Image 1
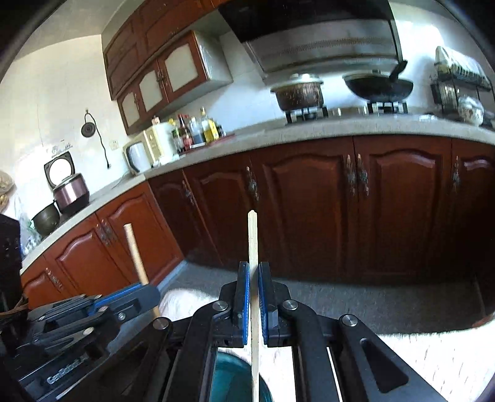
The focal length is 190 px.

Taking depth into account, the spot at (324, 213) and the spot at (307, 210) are 69 millimetres apart.
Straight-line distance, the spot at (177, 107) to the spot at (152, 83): 308 millimetres.
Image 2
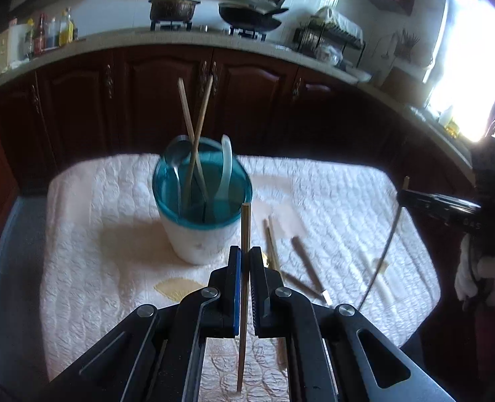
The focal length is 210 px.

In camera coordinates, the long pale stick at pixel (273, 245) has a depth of 340 millimetres.
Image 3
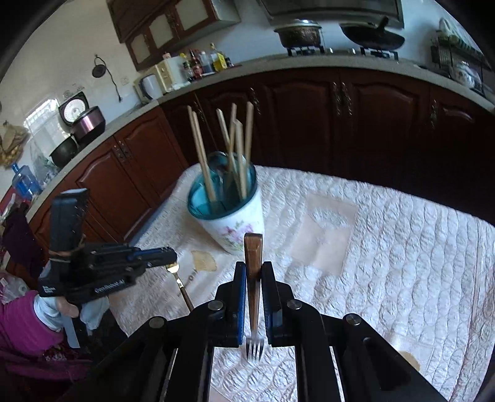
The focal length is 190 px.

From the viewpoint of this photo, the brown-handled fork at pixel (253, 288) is 119 millimetres away.
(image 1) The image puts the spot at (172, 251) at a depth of 1309 millimetres.
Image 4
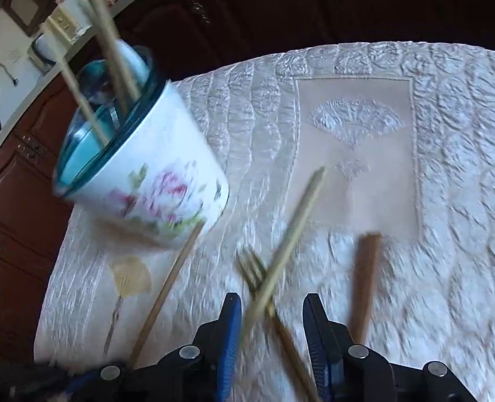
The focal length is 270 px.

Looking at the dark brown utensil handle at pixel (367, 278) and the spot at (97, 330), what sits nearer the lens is the dark brown utensil handle at pixel (367, 278).
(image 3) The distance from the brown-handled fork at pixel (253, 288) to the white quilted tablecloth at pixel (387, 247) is 263 millimetres.
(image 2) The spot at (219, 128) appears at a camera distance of 918 millimetres.
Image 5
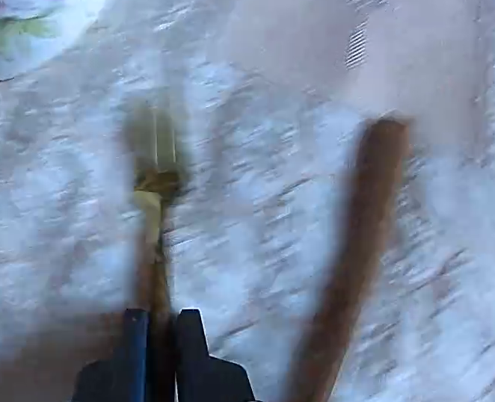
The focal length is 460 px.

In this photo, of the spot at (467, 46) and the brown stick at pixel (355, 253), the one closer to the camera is the brown stick at pixel (355, 253).
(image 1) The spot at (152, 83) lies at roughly 986 millimetres from the camera.
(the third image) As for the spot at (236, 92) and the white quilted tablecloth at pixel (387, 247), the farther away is the spot at (236, 92).
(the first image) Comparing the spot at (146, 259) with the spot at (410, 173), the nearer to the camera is the spot at (410, 173).
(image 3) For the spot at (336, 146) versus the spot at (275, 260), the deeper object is the spot at (336, 146).
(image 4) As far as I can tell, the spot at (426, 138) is 161 millimetres from the camera.
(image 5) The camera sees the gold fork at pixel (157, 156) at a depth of 145 millimetres.
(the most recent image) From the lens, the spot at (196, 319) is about 113 millimetres away.
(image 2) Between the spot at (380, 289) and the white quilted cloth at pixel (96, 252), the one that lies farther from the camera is the spot at (380, 289).
